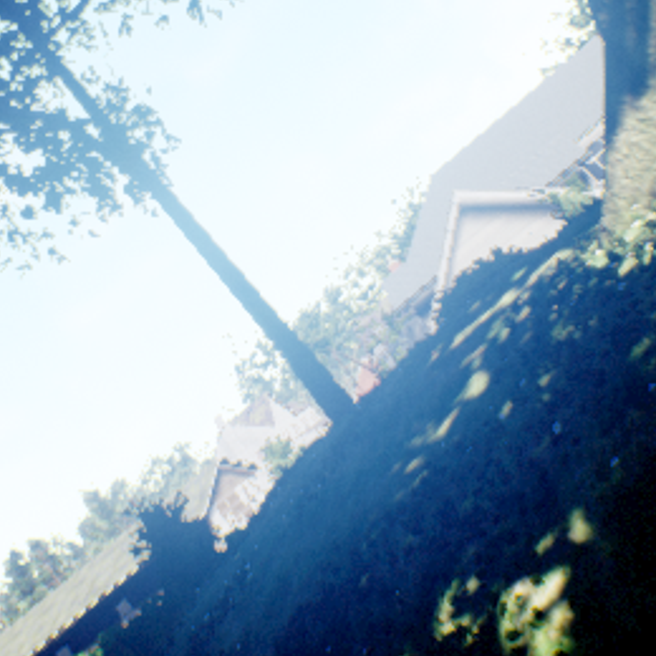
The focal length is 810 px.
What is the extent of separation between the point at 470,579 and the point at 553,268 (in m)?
4.00

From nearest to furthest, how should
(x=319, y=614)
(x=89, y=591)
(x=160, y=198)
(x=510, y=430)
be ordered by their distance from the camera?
(x=510, y=430), (x=319, y=614), (x=160, y=198), (x=89, y=591)

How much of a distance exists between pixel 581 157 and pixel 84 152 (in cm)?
2331

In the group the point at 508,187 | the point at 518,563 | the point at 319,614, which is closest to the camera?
the point at 518,563

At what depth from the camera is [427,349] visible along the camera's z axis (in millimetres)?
11974

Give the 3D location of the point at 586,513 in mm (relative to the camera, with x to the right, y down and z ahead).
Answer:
(1737, 1198, 6087)

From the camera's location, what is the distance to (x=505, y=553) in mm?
6598

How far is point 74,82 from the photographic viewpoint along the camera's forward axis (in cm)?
1974

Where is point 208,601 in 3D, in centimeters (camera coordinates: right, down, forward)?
(-205, 437, 1428)

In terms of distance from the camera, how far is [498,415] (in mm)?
8088

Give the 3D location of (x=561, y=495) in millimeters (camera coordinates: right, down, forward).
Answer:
(1663, 1147, 6421)

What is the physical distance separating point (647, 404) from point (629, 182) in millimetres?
2896

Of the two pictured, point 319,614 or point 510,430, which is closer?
point 510,430

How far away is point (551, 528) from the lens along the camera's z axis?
6331mm

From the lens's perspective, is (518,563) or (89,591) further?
(89,591)

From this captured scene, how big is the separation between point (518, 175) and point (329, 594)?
32074 millimetres

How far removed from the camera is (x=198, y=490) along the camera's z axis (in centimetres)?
5218

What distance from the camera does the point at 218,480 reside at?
54082 mm

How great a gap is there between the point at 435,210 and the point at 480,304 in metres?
38.7

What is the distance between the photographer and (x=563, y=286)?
8.42 m

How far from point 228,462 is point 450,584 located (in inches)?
2000

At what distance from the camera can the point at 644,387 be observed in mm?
6324
